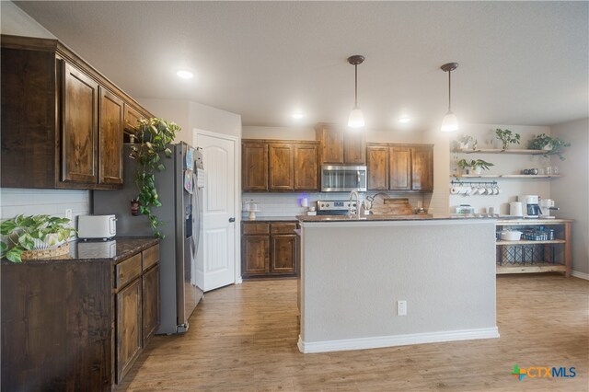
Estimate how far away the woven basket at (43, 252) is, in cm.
163.9
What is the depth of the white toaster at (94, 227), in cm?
217.4
